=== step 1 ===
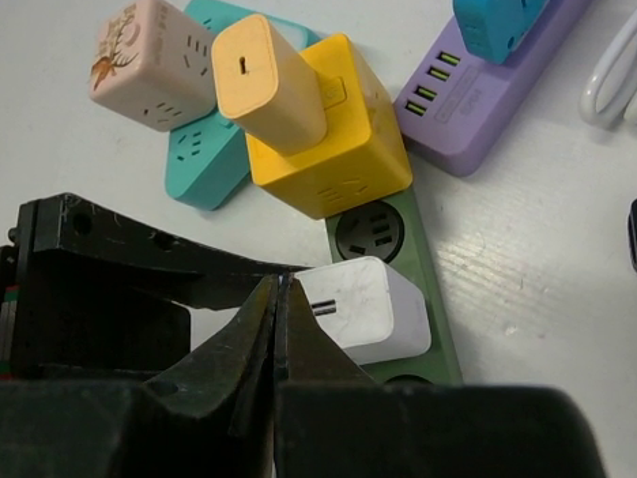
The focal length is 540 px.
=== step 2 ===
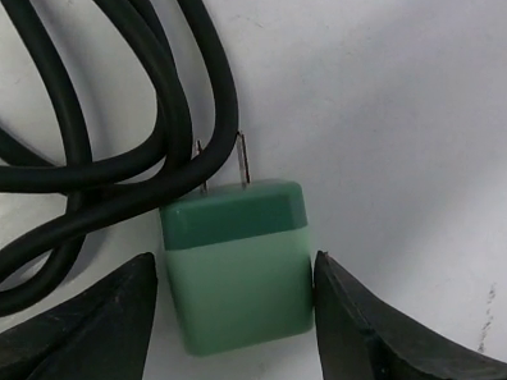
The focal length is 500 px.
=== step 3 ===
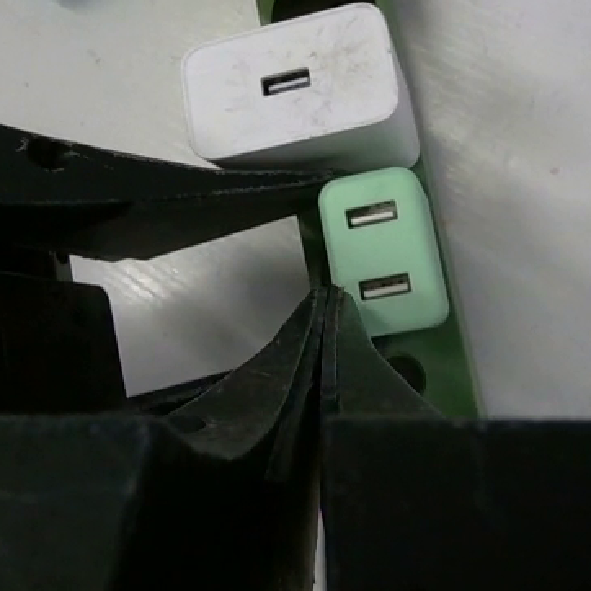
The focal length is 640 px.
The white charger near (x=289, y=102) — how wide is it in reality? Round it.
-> 4cm
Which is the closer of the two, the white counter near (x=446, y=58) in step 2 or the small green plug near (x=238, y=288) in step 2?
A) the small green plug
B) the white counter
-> A) the small green plug
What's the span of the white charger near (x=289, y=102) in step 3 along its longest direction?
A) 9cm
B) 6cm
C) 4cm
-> B) 6cm
